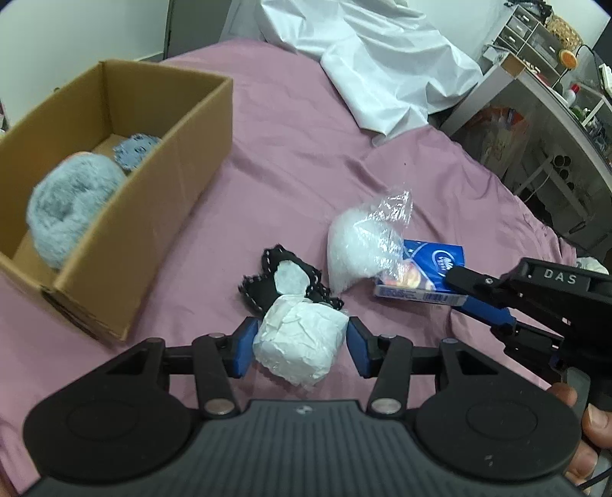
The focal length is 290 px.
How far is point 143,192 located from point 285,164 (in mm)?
172

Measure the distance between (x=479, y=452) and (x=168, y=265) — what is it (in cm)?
20.5

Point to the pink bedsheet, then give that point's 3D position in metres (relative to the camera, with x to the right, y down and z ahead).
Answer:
(298, 153), at (-0.005, -0.109, 0.291)

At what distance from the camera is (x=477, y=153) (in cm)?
72.2

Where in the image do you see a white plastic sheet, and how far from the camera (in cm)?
(383, 57), 48.6 cm

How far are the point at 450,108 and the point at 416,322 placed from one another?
584 mm

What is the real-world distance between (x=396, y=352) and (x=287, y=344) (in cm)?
5.7

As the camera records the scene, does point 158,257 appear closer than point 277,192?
Yes

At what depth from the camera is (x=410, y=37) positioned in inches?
18.90

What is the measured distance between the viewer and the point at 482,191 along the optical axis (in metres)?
0.377

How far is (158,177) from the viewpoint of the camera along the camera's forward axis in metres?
0.137

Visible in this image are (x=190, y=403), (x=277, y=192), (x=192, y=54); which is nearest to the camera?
(x=190, y=403)

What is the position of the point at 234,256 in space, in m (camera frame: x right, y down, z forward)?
(-0.052, 0.001, 0.210)

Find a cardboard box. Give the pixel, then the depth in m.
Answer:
[184, 161], 0.161 m

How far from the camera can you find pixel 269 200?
0.811 feet

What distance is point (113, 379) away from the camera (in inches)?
2.37

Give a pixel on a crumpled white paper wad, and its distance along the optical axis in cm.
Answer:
(298,344), 12.9 cm

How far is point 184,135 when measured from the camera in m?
0.149

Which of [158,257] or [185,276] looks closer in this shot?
[158,257]

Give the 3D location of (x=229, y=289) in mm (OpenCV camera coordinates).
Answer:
(-52, 24, 196)

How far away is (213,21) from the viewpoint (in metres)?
0.894
